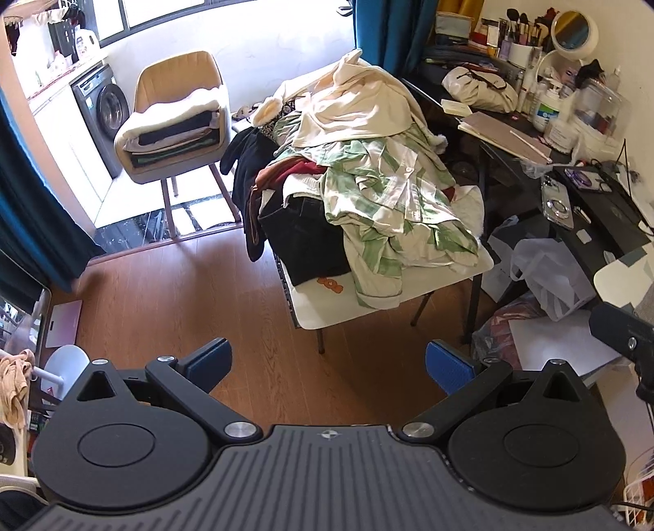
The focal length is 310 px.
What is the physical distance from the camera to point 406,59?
2.975 ft

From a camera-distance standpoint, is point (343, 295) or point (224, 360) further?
point (343, 295)

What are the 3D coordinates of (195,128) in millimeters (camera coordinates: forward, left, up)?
(1073, 549, 576)

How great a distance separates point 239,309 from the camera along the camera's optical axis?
1.167m

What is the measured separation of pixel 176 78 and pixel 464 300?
5.470ft

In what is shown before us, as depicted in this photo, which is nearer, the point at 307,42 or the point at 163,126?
the point at 163,126

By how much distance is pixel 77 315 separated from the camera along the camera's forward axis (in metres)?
1.108

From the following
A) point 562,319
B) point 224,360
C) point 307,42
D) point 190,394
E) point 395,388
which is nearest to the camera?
point 190,394

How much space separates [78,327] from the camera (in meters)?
1.087

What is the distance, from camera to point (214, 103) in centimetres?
104.1

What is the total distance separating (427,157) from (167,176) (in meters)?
1.021

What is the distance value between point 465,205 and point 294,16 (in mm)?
2138

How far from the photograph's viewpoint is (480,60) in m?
0.802

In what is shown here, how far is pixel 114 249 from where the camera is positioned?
1383mm

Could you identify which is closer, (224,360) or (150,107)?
(224,360)

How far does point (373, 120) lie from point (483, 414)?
755mm

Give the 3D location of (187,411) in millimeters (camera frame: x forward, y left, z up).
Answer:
(66, 36, -36)

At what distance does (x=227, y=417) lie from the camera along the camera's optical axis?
0.064 metres

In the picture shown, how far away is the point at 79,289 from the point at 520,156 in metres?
1.927

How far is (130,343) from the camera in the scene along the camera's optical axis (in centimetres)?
106.4

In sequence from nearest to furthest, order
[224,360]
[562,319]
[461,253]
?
[224,360], [461,253], [562,319]

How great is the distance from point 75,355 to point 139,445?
1.455 metres

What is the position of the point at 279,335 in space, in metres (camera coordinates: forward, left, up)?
(1.100, 0.181, -0.245)
